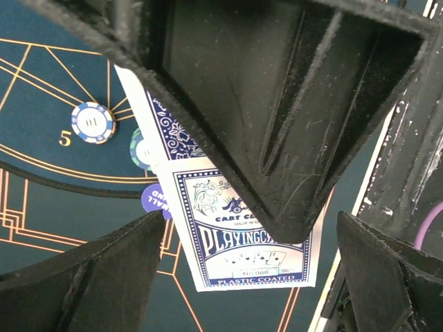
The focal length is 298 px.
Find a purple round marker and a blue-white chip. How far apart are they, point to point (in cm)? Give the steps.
Purple round marker: pixel (154, 198), depth ≈ 33.0 cm
Blue-white chip: pixel (93, 123), depth ≈ 29.4 cm
Gap in the image plane ≈ 9.2 cm
Depth gap = 33.0 - 29.4 = 3.6 cm
Distance = √(gap in the image plane² + depth gap²) = √(9.2² + 3.6²) = 9.9 cm
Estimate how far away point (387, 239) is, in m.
0.103
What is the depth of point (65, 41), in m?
0.290
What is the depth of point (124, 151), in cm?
32.1
